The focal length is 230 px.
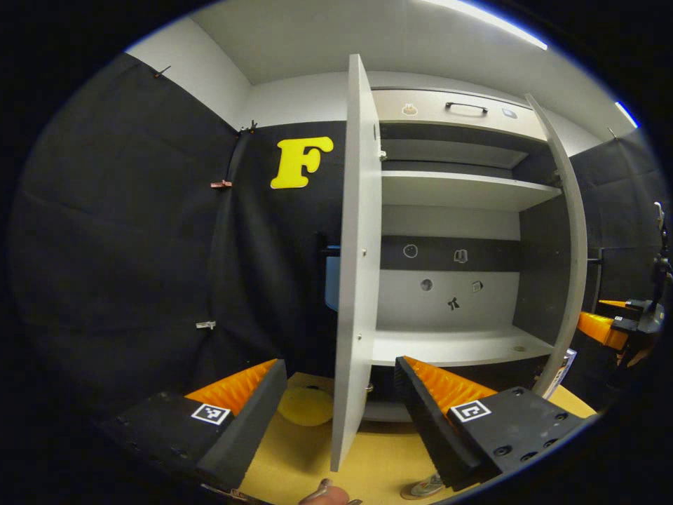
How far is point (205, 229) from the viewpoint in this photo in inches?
33.18

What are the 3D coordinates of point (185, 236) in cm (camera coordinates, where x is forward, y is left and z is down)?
(73.2, 59.0, -7.2)

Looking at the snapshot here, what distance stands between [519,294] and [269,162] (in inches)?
47.60

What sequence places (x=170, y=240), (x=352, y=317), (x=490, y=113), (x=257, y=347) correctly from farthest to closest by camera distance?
(x=257, y=347), (x=170, y=240), (x=490, y=113), (x=352, y=317)

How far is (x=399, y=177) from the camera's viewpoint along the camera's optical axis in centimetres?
46.0

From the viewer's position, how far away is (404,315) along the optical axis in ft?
2.238

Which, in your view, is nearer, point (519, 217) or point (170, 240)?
point (519, 217)

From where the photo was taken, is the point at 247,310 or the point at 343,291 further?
the point at 247,310

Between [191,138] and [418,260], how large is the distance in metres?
1.032

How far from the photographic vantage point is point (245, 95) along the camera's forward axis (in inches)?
43.44

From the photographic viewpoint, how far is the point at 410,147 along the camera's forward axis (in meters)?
0.577

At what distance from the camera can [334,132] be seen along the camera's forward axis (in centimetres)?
95.7

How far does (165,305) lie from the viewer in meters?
0.623

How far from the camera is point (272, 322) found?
939 millimetres

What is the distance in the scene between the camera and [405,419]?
1.334ft

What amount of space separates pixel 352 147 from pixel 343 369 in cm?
23.8

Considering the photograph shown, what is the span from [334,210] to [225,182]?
1.754 ft

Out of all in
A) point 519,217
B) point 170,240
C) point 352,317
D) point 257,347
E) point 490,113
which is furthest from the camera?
point 257,347

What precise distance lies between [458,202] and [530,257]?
1.027 feet

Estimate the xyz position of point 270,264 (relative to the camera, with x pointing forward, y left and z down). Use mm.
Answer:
(933, 285, 59)

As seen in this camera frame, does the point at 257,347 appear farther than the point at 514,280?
Yes

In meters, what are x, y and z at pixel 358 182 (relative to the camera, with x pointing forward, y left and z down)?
(0.187, -0.019, -0.069)

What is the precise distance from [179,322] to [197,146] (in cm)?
81.5
